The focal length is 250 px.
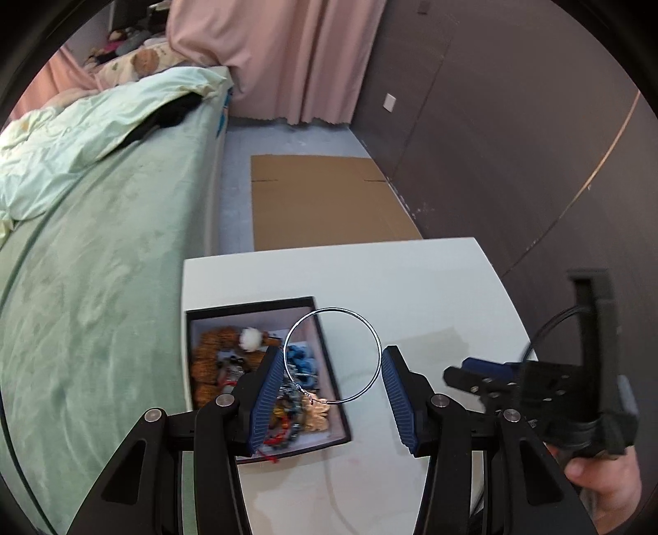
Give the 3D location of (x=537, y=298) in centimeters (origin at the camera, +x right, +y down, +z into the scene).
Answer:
(58.7, 3.4, 54.4)

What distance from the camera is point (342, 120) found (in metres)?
1.42

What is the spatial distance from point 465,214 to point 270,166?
896 millimetres

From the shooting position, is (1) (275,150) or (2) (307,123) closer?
(1) (275,150)

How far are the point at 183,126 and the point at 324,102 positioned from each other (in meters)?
1.16

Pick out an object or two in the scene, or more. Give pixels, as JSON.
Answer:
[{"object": "large thin hoop", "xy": [332, 355]}]

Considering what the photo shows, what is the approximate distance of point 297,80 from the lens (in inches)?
41.83

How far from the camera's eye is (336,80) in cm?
112.8

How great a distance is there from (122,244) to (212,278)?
15.7 centimetres

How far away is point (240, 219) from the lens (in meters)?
0.90

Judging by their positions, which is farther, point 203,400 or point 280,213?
point 280,213

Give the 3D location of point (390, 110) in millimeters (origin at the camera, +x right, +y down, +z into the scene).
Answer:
(305, -911, 1058)

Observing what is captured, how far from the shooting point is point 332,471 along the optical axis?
0.18 metres

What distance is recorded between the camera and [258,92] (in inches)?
43.18

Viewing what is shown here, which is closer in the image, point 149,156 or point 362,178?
point 149,156

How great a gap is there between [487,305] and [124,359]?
0.45 metres

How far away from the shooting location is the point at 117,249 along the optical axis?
0.800ft

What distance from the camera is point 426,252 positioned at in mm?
341
